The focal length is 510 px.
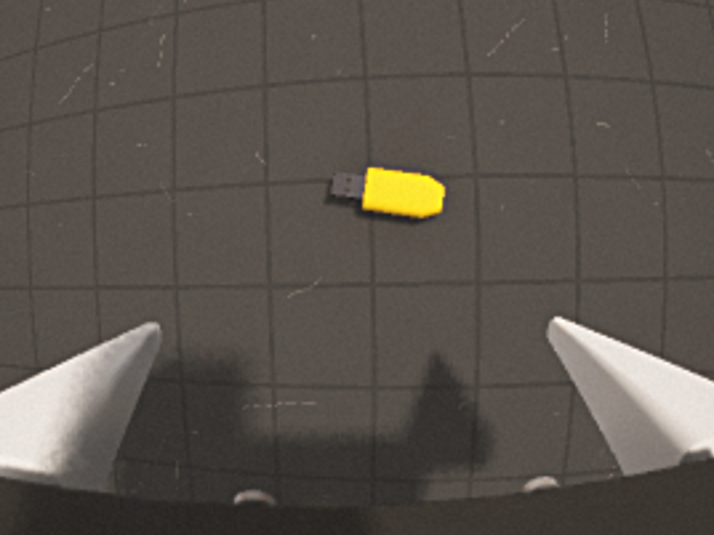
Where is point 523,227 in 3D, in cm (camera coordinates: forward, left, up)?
(18.2, -6.2, 1.5)

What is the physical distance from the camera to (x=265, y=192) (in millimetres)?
190

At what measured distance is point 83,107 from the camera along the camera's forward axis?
19.5 centimetres

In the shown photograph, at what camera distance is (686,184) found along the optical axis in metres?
0.175

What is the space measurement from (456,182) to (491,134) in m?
0.023

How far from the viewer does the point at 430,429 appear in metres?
0.189

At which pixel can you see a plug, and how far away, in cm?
(390, 192), 17.4 cm

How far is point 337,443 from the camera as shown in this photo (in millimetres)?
192

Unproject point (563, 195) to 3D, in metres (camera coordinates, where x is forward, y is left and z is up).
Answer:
(0.180, -0.078, 0.027)

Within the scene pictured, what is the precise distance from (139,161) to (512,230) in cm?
15.0

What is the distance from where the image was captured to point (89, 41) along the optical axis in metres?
0.194

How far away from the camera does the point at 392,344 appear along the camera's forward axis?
0.618 ft

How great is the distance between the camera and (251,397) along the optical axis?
194mm
